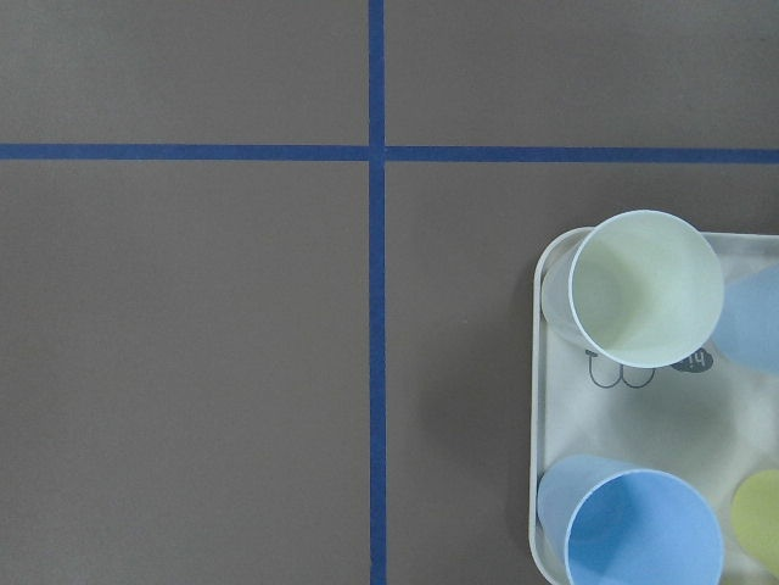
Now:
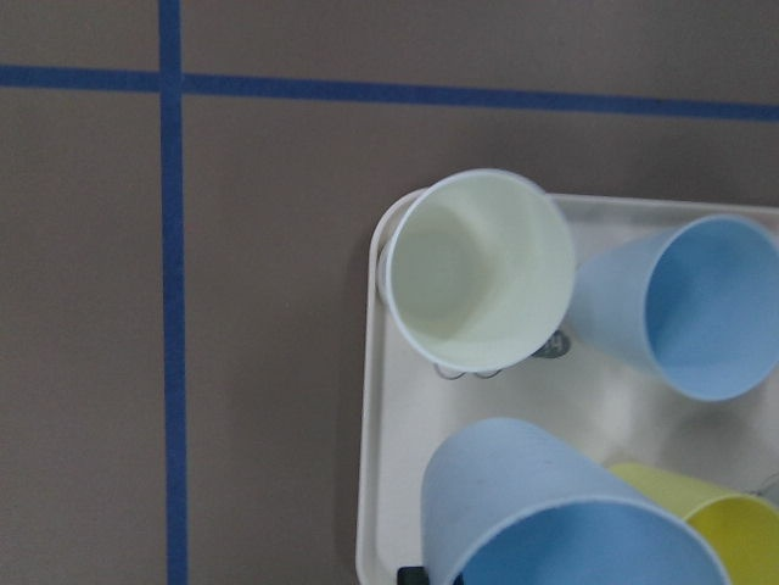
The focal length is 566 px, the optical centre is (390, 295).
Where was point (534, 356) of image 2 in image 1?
[682, 368]
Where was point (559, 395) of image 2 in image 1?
[704, 406]
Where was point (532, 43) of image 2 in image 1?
[665, 105]
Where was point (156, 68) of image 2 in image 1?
[366, 143]
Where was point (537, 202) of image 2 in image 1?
[689, 236]
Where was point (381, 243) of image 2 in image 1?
[544, 270]
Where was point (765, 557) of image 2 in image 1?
out of view
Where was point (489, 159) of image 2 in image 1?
[632, 201]
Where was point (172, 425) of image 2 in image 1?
[375, 420]
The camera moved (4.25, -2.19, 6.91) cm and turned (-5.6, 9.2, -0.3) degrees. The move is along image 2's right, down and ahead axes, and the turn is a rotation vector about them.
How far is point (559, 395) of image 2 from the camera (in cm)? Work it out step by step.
Same point in image 1: (704, 406)
Lens distortion: small
Corrected for the turn = (704, 406) rotated by (5.6, -9.2, 0.3) degrees = (590, 345)
Disparity in y = 345 - 395 = -50 px
Pixels from centre = 345 - 295 = 50 px
Depth = (focal length * move down - pixels from centre * move ahead) / disparity = (566 * (-2.19) - 50 * 6.91) / (-50) = (-1239.54 - 345.5) / (-50) = -1585.04 / (-50) = 31.7 cm
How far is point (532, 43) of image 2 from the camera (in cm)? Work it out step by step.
Same point in image 1: (665, 105)
Lens distortion: small
Corrected for the turn = (665, 105) rotated by (5.6, -9.2, 0.3) degrees = (569, 57)
Disparity in x = 569 - 532 = 37 px
Pixels from centre = 569 - 390 = 179 px
Depth = (focal length * move right - pixels from centre * move ahead) / disparity = (566 * 4.25 - 179 * 6.91) / 37 = (2405.5 - 1236.89) / 37 = 1168.61 / 37 = 31.6 cm
